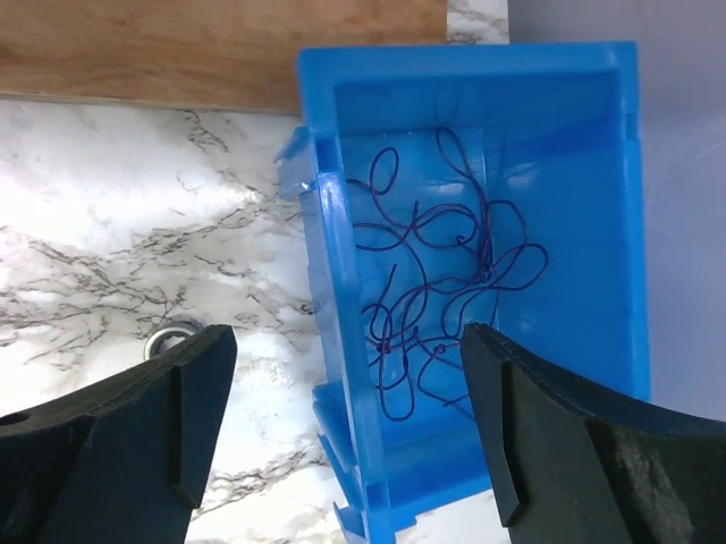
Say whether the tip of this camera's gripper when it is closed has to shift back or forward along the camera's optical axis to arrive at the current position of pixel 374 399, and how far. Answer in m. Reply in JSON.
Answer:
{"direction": "forward", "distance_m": 0.029}

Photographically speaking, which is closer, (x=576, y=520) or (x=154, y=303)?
(x=576, y=520)

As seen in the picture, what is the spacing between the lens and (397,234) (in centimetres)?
28.7

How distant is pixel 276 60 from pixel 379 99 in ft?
0.286

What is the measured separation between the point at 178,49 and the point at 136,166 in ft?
0.213

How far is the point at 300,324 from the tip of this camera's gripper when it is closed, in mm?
133

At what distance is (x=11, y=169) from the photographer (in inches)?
8.72

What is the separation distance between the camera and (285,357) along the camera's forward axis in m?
0.276

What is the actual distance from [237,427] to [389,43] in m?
0.249

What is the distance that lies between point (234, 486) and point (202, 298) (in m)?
0.120

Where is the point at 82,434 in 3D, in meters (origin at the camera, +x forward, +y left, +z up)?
(0.068, 0.044, -0.025)

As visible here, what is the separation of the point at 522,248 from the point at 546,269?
2.2 centimetres

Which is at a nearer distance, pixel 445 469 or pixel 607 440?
pixel 607 440

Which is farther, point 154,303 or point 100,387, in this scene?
point 154,303

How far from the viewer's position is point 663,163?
0.239m

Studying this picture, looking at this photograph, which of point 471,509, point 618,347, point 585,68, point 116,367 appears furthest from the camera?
point 471,509

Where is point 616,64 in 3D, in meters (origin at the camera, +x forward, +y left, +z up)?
(0.192, -0.109, 0.092)

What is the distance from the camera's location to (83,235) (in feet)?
0.770

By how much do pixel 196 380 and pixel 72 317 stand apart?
17.0 cm

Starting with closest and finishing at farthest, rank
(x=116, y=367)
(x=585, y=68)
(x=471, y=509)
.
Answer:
(x=585, y=68), (x=116, y=367), (x=471, y=509)

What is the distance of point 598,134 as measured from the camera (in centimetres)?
21.2

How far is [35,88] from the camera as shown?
21.2cm

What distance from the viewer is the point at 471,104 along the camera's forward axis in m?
0.227

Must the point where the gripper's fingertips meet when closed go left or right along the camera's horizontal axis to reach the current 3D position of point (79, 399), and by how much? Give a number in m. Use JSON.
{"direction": "left", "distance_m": 0.049}

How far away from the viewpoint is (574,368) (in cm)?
25.5

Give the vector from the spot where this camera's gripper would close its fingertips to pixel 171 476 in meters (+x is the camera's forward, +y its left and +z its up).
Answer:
(-0.051, 0.037, -0.025)

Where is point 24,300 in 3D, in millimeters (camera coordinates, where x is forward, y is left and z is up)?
(229, 178, -14)
